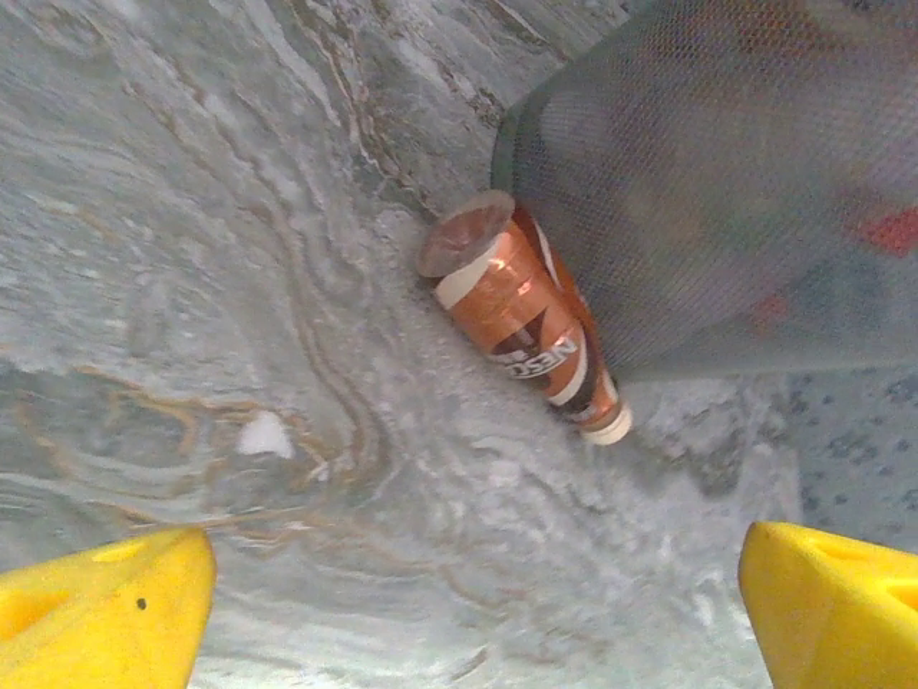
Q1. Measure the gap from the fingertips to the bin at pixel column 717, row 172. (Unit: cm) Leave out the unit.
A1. 22

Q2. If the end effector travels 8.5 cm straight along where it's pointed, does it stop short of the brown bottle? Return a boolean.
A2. true

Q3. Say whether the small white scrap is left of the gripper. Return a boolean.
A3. true

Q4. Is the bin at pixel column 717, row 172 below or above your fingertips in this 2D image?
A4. above

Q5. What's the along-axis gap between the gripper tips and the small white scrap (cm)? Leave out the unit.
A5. 11

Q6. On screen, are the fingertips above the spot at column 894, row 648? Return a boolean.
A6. true

